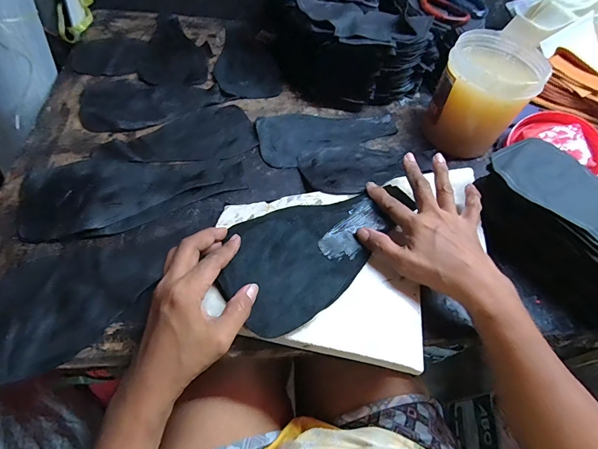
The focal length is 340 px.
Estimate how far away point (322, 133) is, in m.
0.493
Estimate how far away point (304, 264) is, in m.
0.356
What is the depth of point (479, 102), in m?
0.424
